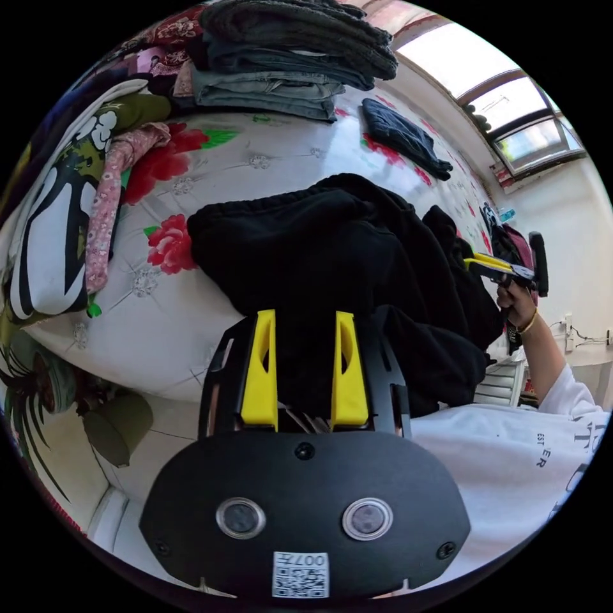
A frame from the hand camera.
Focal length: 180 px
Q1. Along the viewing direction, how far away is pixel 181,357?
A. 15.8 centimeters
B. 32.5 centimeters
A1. A

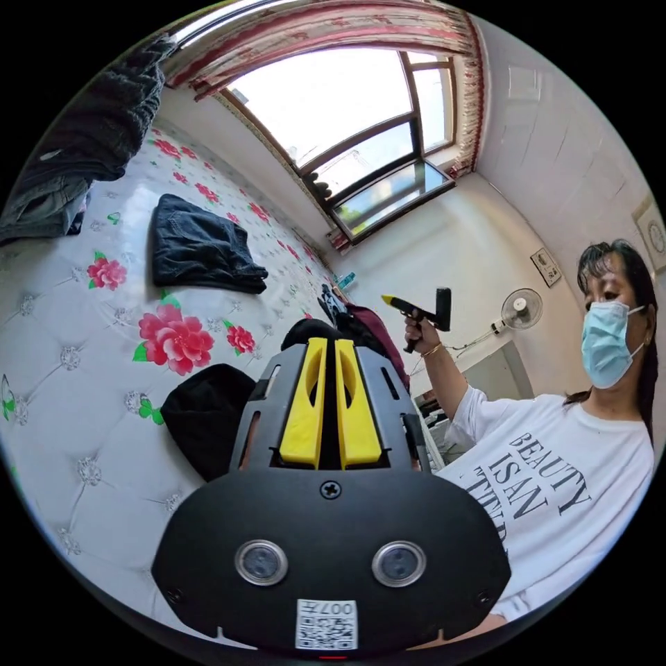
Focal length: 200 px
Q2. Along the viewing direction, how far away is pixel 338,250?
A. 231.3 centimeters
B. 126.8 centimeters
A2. A

